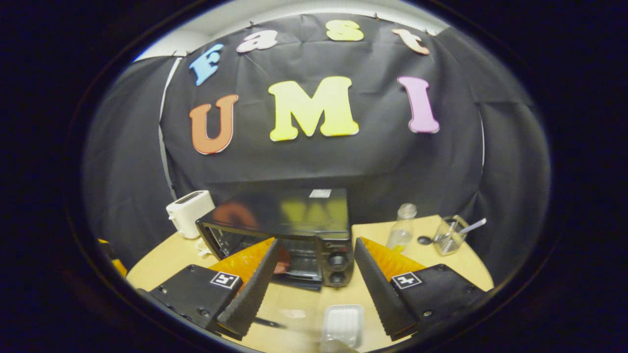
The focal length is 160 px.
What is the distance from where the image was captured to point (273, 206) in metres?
0.353

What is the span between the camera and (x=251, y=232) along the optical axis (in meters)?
0.249

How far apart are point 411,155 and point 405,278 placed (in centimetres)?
61.9

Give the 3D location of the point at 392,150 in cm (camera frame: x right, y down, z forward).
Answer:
(30.6, -13.3, 55.5)

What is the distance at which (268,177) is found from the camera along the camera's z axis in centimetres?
64.4

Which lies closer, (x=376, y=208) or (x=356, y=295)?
(x=356, y=295)

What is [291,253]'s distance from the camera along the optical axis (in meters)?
0.367

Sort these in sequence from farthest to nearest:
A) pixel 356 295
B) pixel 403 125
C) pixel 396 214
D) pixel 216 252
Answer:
1. pixel 396 214
2. pixel 403 125
3. pixel 216 252
4. pixel 356 295

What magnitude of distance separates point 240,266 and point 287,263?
27.3 cm

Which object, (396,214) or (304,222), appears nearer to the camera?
(304,222)

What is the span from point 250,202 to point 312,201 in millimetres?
162

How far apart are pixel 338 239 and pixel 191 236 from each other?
0.633m

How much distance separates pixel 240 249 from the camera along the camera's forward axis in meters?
0.348

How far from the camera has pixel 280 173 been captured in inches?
25.00

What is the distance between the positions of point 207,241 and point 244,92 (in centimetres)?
67.3

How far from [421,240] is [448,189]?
382 mm

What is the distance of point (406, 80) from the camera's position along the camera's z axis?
0.454m

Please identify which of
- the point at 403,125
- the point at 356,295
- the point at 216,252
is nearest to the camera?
the point at 356,295

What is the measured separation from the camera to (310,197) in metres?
0.398

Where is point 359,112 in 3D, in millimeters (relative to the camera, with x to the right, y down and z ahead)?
(175, -301, 543)

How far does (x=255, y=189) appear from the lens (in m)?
0.662

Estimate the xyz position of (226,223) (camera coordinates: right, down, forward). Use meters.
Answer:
(-0.177, 0.099, 0.269)

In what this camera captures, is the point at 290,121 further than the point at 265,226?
Yes
